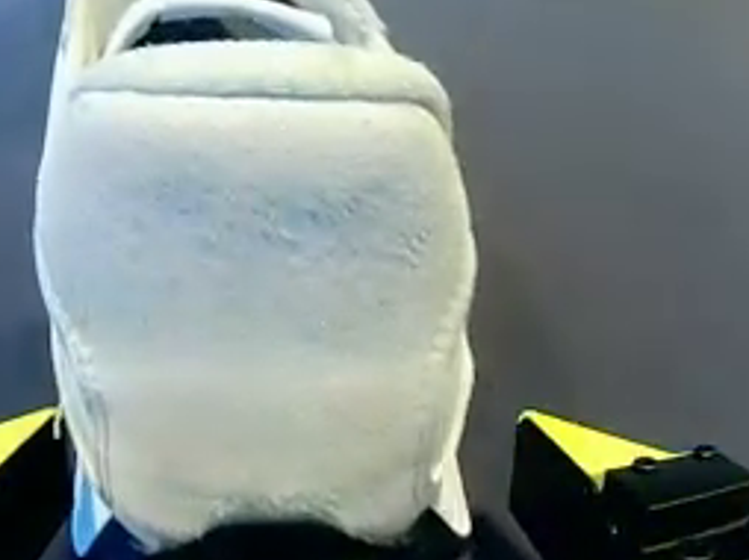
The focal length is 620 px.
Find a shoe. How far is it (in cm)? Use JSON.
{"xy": [258, 252], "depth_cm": 5.3}
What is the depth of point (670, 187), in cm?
22.2
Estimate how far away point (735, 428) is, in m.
0.141
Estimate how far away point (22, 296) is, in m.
0.187
